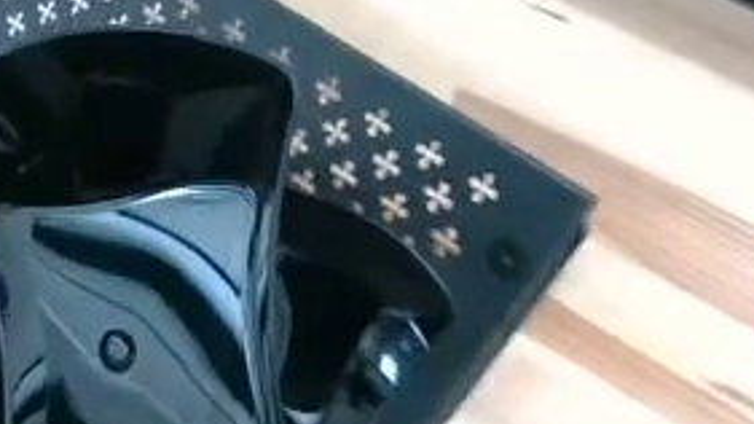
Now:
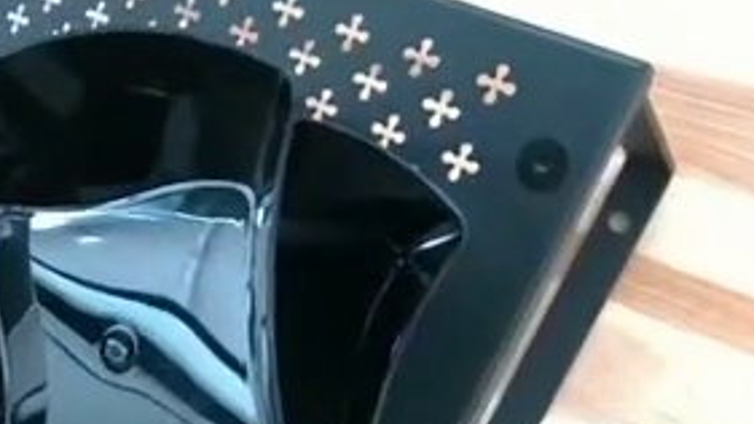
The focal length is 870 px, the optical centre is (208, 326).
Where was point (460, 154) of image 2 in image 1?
[447, 235]
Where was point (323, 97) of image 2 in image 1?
[346, 168]
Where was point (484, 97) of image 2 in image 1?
[472, 196]
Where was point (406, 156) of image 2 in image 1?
[405, 230]
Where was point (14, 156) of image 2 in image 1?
moved
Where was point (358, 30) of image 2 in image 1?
[383, 122]
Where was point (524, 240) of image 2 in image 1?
[484, 311]
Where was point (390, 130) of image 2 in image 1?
[396, 205]
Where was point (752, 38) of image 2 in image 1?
[665, 139]
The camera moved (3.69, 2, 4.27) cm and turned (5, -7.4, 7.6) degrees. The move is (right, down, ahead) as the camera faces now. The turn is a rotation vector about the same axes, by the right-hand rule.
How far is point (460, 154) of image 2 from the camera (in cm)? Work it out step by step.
In image 1: (447, 235)
Lens distortion: small
Corrected for the turn = (447, 235) rotated by (-5, 7.4, -7.6) degrees = (561, 269)
Shift in y = 269 − 154 = 115 px
Pixels from centre = 269 − 326 = -57 px
Depth = (focal length × move down − pixels from centre × move ahead) ÷ shift = (870 × 2 − (-57) × 4.27) ÷ 115 = (1740 − (-243.39)) ÷ 115 = 1983.39 ÷ 115 = 17.2 cm
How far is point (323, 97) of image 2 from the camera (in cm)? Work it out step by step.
In image 1: (346, 168)
Lens distortion: small
Corrected for the turn = (346, 168) rotated by (-5, 7.4, -7.6) degrees = (444, 217)
Shift in x = 444 − 323 = 121 px
Pixels from centre = 444 − 208 = 236 px
Depth = (focal length × move right − pixels from centre × move ahead) ÷ shift = (870 × 3.69 − 236 × 4.27) ÷ 121 = (3210.3 − 1007.72) ÷ 121 = 2202.58 ÷ 121 = 18.2 cm
